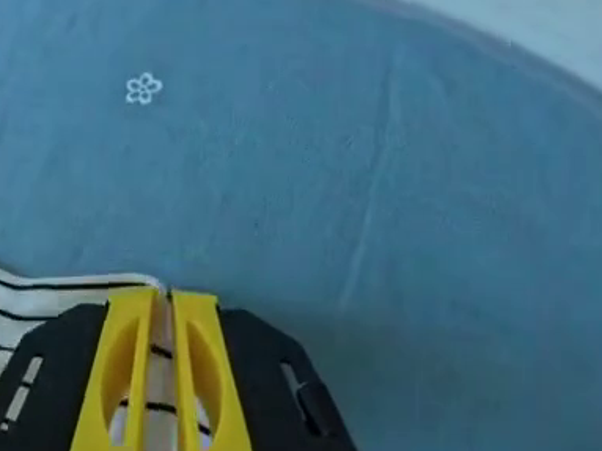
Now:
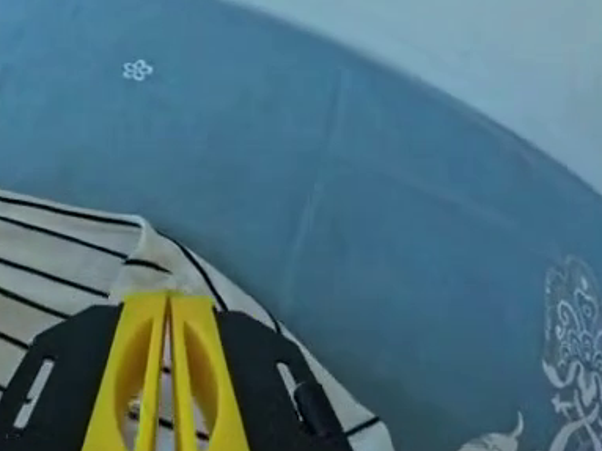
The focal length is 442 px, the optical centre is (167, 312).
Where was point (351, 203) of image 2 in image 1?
[412, 241]
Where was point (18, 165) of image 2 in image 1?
[27, 237]
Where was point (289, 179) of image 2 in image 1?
[334, 218]
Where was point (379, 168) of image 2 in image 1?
[449, 184]
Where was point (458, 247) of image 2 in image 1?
[545, 284]
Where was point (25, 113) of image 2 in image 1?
[30, 168]
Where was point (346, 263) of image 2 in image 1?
[402, 326]
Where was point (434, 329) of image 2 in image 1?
[505, 400]
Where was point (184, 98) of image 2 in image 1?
[203, 119]
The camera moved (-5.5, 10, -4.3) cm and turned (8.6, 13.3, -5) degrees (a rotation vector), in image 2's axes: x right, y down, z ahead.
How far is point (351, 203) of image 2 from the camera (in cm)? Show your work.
Match in image 1: (412, 241)
Lens distortion: too large to triangulate
Depth by eye ≈ 35.1 cm
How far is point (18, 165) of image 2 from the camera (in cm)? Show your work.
Match in image 1: (27, 237)
Lens distortion: too large to triangulate
Depth by eye ≈ 35.0 cm
